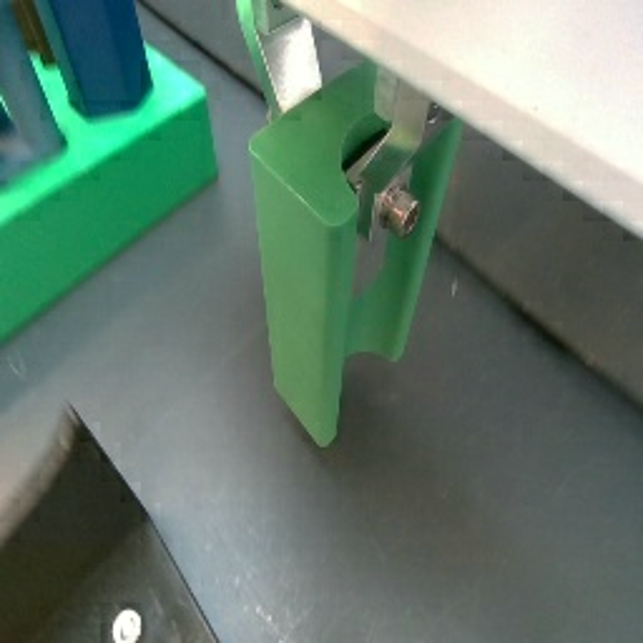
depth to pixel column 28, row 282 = 217 mm.
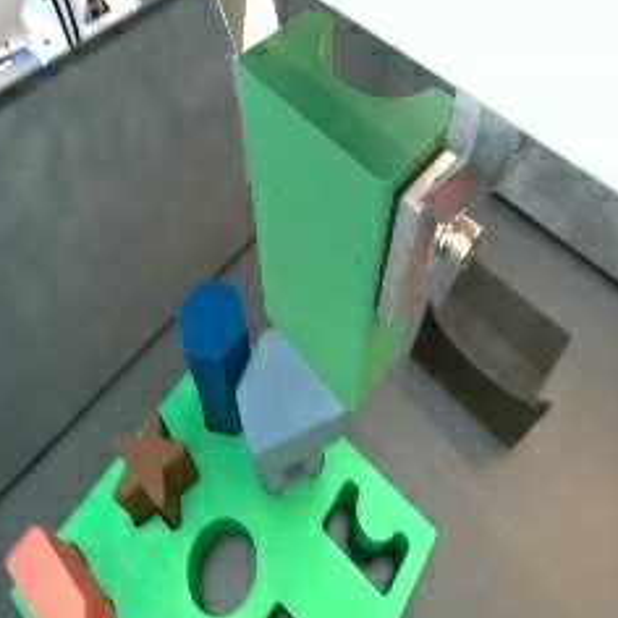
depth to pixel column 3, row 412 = 364 mm.
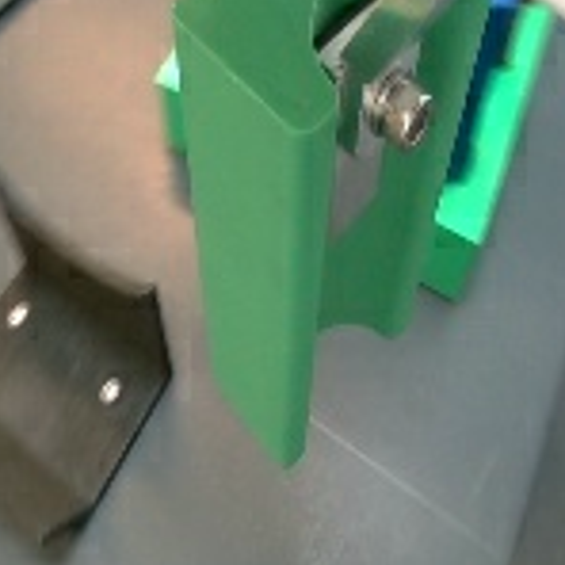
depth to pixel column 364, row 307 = 180 mm.
